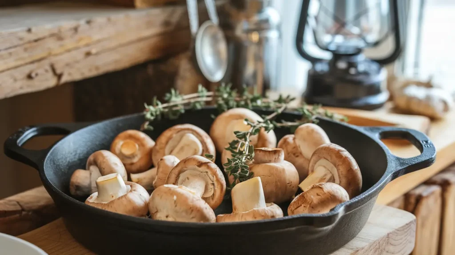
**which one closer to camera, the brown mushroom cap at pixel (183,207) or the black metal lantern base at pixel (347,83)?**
brown mushroom cap

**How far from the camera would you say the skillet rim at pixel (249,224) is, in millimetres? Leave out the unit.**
558

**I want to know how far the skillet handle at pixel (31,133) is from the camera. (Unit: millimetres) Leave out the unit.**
760

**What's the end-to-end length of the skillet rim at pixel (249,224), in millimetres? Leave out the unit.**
249

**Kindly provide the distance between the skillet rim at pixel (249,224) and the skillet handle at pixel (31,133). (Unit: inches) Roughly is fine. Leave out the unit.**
12

